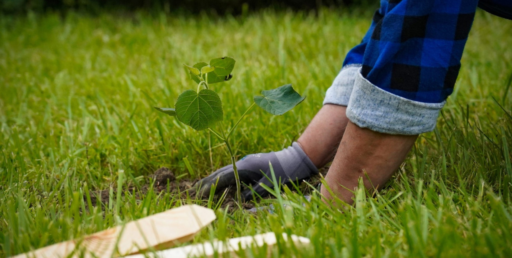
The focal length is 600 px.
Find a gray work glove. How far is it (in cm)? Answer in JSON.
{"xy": [253, 175], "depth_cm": 105.6}
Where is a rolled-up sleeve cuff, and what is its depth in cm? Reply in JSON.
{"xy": [389, 110], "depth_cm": 82.1}
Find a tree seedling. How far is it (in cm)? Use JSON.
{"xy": [211, 104], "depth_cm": 84.1}
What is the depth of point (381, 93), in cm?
82.0
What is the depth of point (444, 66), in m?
0.800
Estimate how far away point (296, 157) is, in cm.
106.1
